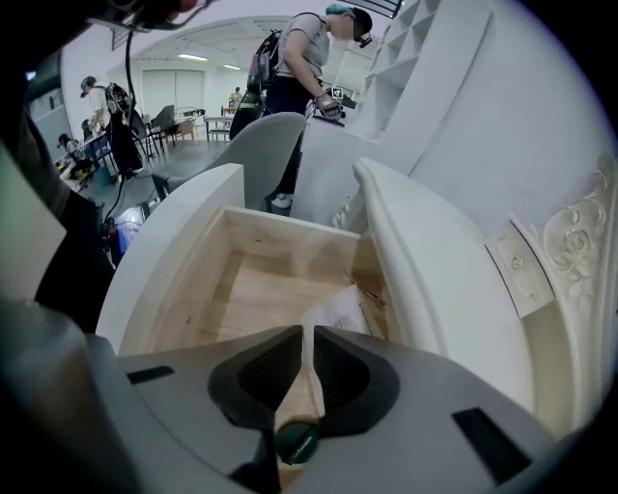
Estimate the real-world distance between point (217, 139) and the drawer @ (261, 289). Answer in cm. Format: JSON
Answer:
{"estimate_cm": 340.6}
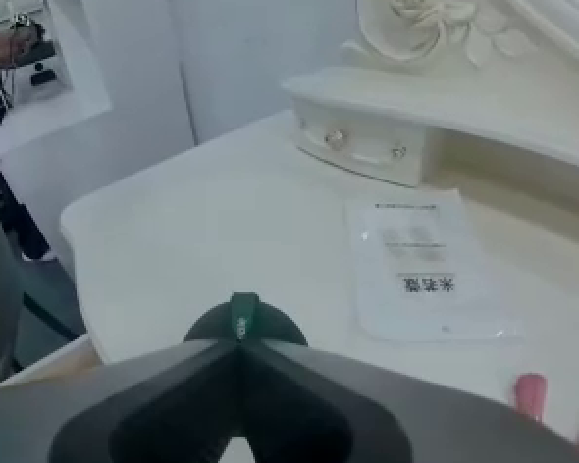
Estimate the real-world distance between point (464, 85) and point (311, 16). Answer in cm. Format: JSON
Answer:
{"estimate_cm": 29.3}
